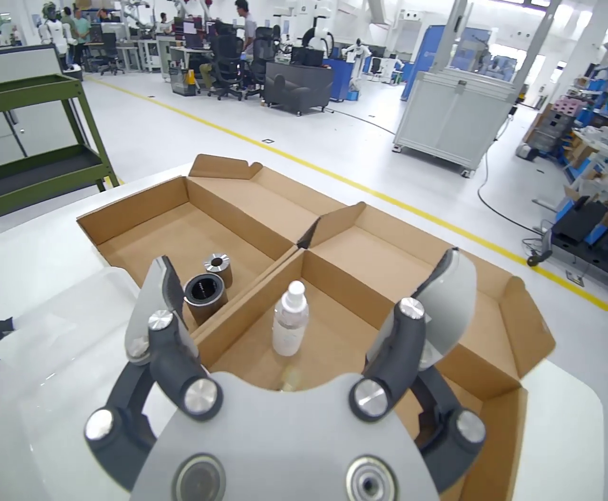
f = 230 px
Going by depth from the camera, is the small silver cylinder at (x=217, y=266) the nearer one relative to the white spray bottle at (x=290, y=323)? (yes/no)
No.
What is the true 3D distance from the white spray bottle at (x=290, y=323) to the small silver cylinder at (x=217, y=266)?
0.151 m.
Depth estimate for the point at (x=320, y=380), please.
0.283 m.
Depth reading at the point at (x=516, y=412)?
0.210 m.
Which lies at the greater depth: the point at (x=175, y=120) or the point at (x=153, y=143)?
The point at (x=175, y=120).
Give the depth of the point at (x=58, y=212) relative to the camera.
0.476 m.
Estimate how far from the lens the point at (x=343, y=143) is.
2.639 m.
